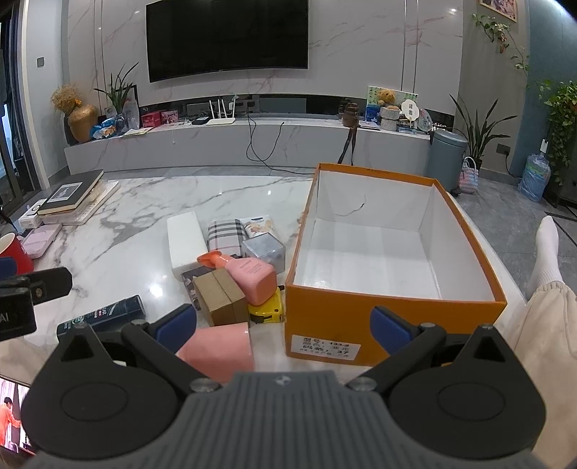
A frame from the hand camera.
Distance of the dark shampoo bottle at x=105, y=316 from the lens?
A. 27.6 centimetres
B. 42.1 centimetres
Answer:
A
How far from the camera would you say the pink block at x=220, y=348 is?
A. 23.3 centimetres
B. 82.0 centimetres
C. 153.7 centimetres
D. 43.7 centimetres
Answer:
A
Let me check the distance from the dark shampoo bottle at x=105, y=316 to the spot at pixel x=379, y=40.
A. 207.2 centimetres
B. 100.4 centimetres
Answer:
A
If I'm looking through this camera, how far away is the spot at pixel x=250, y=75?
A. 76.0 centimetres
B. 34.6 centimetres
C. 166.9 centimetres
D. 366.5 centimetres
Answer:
C
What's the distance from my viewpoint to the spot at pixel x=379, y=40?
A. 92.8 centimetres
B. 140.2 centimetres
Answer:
B
